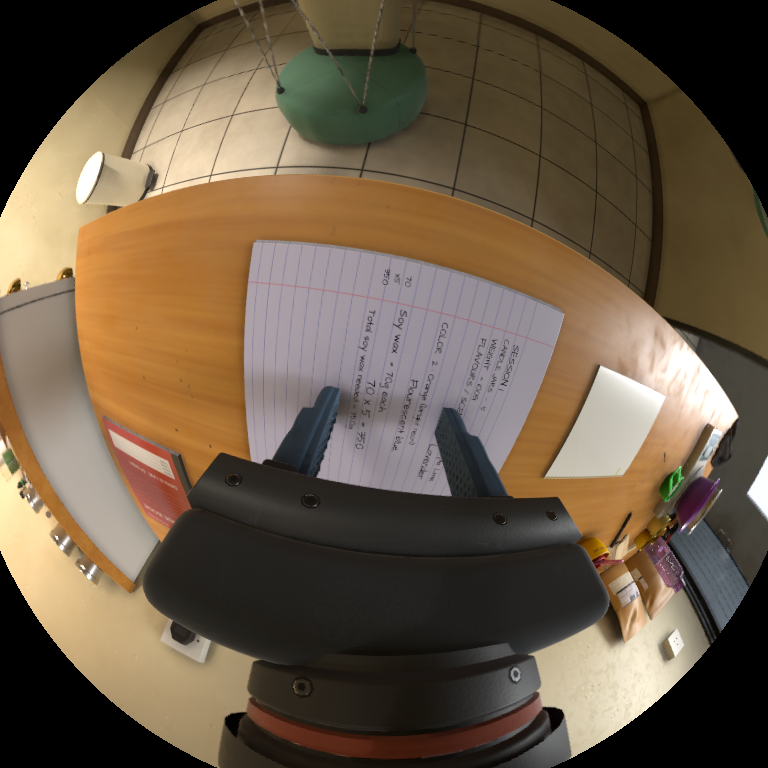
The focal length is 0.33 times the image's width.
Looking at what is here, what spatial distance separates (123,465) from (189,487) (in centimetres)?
15.5

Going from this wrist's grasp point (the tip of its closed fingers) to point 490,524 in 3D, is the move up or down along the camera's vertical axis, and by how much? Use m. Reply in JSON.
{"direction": "down", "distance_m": 0.020}

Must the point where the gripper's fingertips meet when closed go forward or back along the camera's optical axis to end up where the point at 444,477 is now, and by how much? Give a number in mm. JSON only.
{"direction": "forward", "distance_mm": 35}

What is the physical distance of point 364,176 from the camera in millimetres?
671

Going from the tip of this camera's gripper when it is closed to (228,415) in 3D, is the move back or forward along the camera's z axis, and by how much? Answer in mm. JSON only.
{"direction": "forward", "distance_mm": 21}

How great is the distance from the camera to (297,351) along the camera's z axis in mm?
148

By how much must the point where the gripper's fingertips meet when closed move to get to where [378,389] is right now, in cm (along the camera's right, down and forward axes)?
(-0.7, -1.3, 0.6)

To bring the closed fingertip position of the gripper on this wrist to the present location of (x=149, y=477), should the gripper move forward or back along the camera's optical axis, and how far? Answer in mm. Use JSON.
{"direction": "forward", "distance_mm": 58}

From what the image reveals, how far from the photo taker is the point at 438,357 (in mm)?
149

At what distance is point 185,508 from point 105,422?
0.527 feet

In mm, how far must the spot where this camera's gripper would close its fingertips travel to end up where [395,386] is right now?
17

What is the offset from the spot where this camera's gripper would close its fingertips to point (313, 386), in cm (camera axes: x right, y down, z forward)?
(-4.8, -1.5, 0.6)

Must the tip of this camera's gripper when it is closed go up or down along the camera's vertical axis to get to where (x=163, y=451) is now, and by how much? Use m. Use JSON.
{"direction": "down", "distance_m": 0.054}

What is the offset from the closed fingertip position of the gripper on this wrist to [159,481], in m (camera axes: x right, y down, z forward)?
(-0.284, 0.105, 0.058)

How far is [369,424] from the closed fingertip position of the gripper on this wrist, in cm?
2.3

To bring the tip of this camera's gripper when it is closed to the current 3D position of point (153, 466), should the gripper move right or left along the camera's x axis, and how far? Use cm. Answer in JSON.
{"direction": "left", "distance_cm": 27.8}

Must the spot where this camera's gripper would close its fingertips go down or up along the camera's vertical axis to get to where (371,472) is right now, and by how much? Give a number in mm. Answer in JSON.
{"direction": "down", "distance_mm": 51}

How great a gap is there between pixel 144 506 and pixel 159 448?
21.1 centimetres

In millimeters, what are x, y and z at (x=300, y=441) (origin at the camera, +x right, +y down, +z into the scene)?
(-32, 22, 92)

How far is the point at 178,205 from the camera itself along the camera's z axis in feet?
0.35
